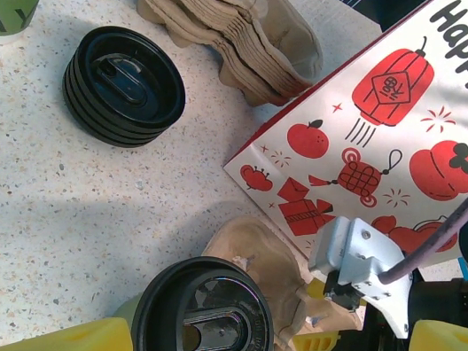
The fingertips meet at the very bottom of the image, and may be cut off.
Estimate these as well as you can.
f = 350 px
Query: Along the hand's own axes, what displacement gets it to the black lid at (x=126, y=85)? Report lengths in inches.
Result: Left 4.8 inches, up 1.4 inches, forward 9.2 inches.
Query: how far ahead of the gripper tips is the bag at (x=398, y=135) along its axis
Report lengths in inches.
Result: 8.3 inches.
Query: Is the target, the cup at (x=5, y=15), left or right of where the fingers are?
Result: Left.
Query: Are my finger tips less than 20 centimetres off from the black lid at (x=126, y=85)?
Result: No.
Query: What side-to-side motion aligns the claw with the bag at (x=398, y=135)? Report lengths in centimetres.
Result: Right 10.4 centimetres.
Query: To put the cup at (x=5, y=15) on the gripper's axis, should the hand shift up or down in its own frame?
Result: Up.
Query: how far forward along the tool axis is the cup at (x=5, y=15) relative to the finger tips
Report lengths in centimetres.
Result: 20.9 centimetres.
